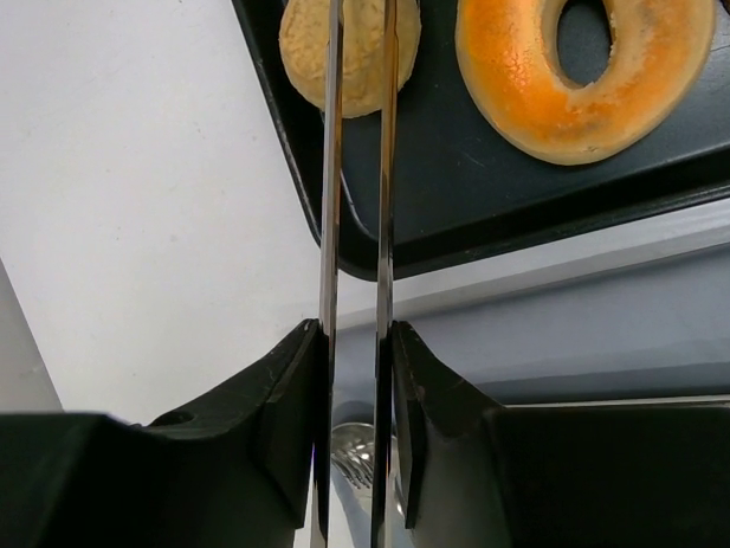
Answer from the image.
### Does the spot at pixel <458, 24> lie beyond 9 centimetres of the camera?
Yes.

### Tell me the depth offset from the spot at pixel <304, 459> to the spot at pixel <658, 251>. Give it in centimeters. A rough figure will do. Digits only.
8

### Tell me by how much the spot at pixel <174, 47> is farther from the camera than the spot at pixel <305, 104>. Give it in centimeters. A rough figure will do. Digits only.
4

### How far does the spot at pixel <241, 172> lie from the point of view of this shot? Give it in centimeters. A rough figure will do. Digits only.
29

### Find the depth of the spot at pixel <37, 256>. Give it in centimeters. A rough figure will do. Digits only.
42

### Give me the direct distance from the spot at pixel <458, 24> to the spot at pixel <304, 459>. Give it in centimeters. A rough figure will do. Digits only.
16

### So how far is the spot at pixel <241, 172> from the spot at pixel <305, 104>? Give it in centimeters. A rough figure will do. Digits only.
7

